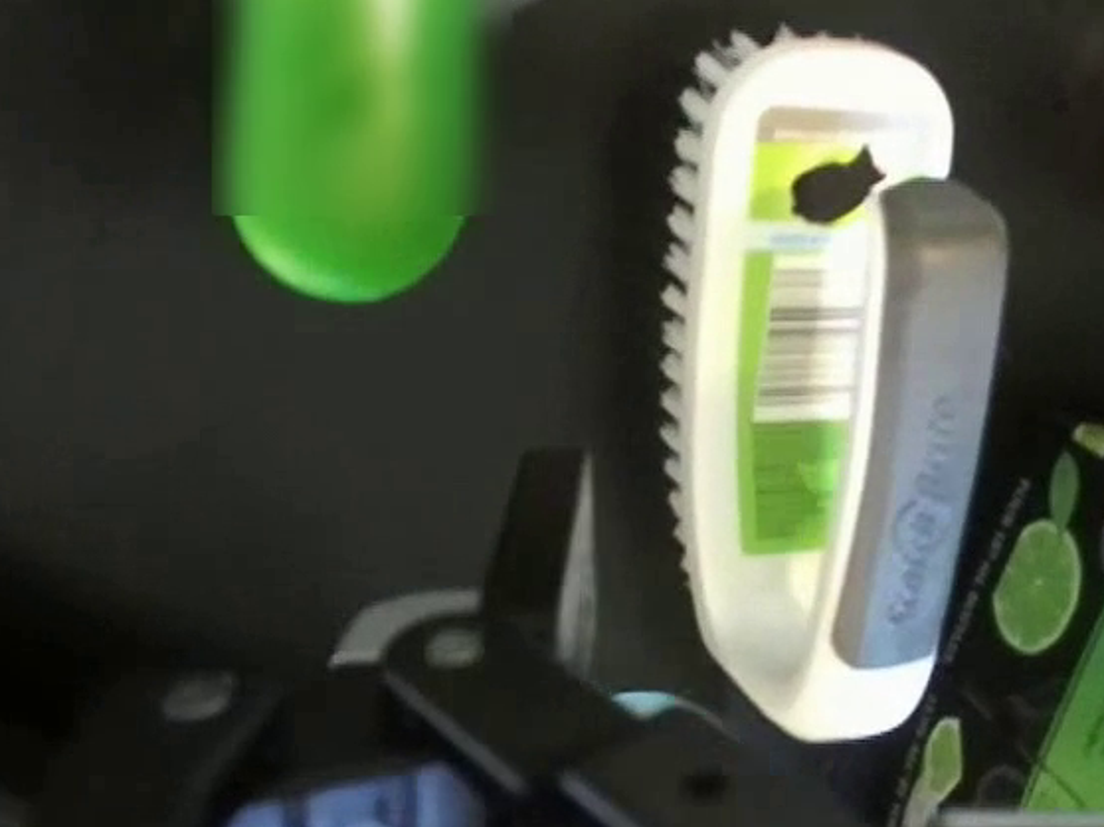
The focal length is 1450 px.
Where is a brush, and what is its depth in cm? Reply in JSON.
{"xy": [808, 394], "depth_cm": 22.3}
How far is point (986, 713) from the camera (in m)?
0.274
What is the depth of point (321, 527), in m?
0.236
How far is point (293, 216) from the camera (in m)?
0.132
